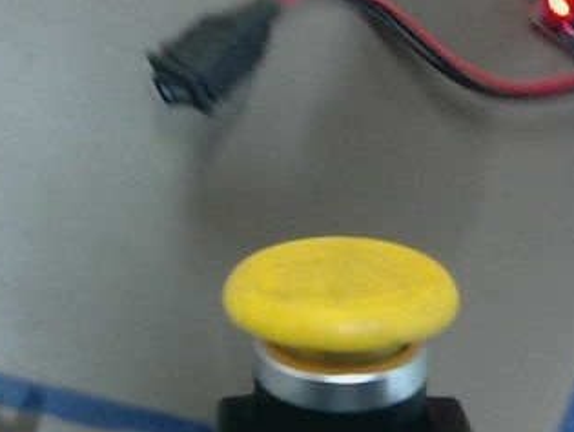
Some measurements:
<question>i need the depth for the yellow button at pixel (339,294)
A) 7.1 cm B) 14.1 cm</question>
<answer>B)</answer>
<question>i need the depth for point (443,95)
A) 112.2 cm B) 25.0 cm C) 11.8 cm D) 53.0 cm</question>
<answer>B)</answer>
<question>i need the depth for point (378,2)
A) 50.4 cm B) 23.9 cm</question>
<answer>B)</answer>
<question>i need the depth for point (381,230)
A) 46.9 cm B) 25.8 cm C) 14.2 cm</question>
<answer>B)</answer>
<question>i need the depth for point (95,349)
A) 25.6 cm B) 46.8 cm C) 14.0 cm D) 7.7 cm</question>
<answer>A)</answer>
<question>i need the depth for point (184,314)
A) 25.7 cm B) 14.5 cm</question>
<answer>A)</answer>
